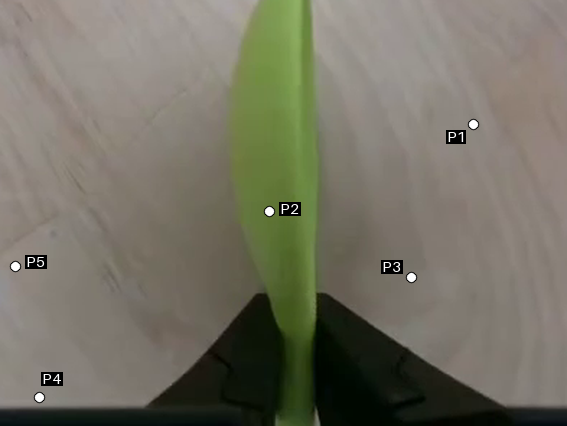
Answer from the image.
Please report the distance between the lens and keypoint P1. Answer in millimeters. 99 mm
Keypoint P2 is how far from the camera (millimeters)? 91 mm
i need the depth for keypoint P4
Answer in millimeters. 95 mm
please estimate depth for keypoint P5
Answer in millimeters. 91 mm
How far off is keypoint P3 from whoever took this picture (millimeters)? 102 mm
